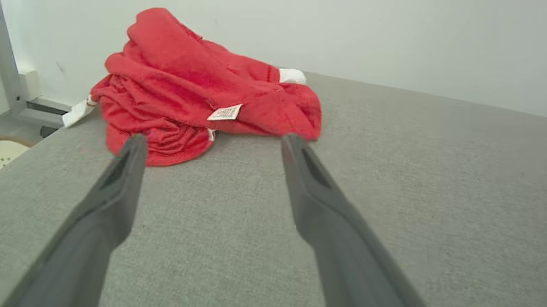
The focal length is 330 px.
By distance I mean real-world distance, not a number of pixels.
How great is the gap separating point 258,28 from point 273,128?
441 mm

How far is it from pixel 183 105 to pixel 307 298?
19.5 centimetres

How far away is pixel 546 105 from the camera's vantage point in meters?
0.693

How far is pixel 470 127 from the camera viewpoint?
42.8cm

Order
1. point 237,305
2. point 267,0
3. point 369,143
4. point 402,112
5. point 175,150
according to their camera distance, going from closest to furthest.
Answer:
point 237,305 < point 175,150 < point 369,143 < point 402,112 < point 267,0

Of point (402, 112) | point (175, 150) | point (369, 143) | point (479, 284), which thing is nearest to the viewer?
point (479, 284)

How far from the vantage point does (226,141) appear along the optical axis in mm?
338

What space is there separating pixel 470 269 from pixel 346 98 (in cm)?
25.3

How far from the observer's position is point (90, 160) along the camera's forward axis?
299mm

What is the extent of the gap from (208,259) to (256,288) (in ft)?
0.127

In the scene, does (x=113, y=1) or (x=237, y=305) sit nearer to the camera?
(x=237, y=305)

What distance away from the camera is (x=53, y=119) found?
0.884 m

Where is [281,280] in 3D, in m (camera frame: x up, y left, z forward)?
(-0.085, -0.005, 0.232)

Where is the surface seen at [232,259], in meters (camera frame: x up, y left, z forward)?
(-0.075, 0.029, 0.240)

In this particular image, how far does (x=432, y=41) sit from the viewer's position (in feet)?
2.201

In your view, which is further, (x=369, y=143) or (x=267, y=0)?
(x=267, y=0)

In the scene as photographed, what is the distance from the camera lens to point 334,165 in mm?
327

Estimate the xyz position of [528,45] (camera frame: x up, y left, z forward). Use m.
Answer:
(0.191, -0.444, 0.650)

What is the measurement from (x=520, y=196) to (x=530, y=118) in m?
0.228

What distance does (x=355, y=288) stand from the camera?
76mm

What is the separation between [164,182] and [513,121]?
0.440 metres

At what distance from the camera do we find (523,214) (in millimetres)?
311

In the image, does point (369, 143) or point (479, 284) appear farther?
point (369, 143)
